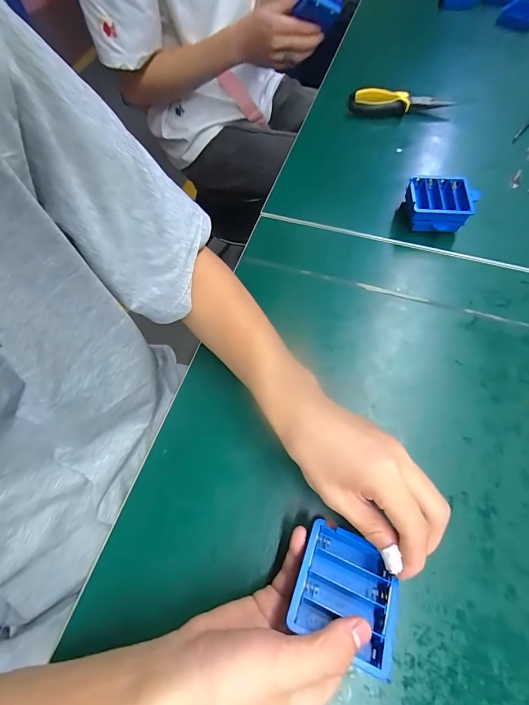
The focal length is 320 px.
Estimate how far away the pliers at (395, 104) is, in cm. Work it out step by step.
Opposite edges: (347, 102), (454, 102)
Actual size across the line of sight ≈ 17.3 cm
Apparent size = 454 − 347 = 107 px
Depth = focal length × actual size ÷ apparent size = 320 × 17.3 ÷ 107 = 51.7 cm
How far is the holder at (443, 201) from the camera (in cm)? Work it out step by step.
Opposite edges: (403, 204), (474, 204)
Actual size across the line of sight ≈ 9.0 cm
Apparent size = 474 − 403 = 71 px
Depth = focal length × actual size ÷ apparent size = 320 × 9.0 ÷ 71 = 40.6 cm
